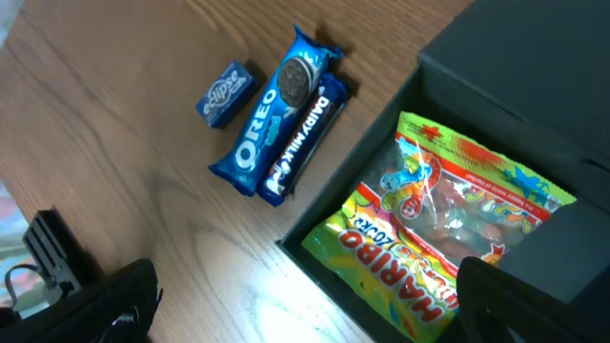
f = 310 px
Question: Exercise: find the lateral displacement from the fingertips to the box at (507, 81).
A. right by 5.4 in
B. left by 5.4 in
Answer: A

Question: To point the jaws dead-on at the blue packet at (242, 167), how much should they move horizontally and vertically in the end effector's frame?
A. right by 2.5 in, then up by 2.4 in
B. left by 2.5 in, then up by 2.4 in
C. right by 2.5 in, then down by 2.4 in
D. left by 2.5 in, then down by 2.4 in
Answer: D

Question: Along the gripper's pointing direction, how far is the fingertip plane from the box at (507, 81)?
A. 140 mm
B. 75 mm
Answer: A

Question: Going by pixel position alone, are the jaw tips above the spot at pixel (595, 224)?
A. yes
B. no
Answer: B

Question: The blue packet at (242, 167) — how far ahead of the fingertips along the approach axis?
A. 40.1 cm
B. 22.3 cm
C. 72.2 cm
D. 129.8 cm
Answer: B

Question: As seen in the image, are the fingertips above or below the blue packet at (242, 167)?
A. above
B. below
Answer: B

